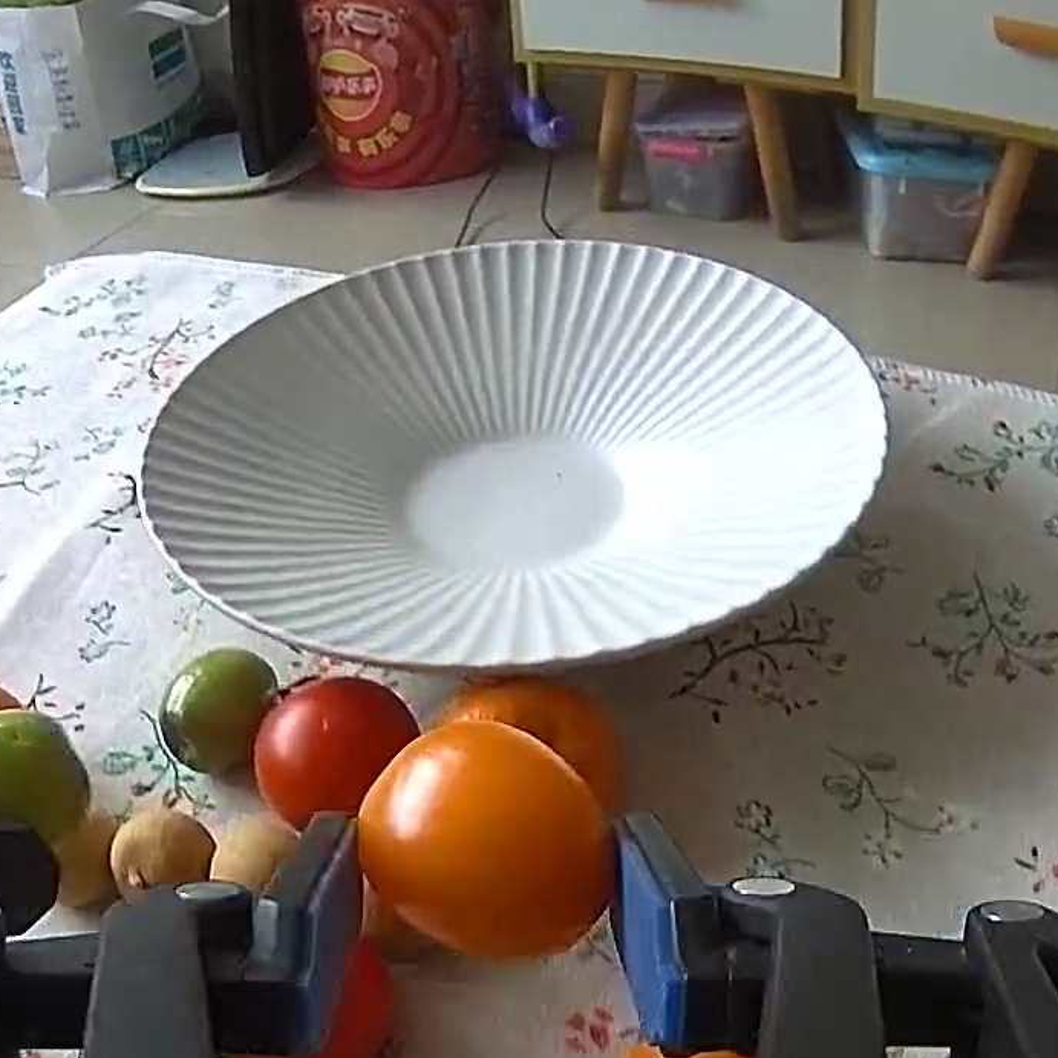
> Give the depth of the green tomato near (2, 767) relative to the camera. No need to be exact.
It's 16 centimeters away.
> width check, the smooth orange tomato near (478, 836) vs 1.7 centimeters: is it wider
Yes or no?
Yes.
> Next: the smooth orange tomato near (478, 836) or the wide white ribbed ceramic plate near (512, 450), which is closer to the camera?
The smooth orange tomato, I think.
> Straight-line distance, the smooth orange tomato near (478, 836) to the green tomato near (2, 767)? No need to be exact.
Close to 8 centimeters.
